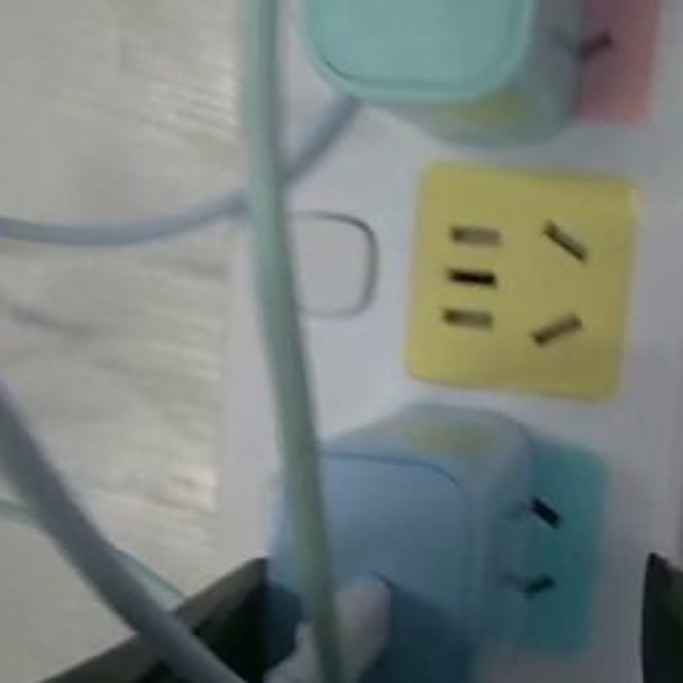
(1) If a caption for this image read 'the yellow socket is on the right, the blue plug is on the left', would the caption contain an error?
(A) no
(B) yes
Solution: A
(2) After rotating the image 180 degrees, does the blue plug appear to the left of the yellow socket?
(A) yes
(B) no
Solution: B
